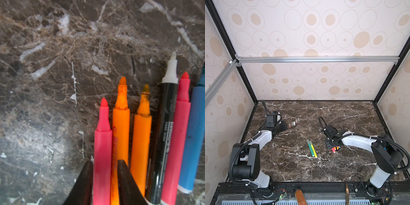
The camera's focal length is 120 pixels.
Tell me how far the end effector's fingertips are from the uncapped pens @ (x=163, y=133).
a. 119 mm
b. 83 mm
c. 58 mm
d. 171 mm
c
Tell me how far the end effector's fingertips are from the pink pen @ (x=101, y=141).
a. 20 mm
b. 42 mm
a
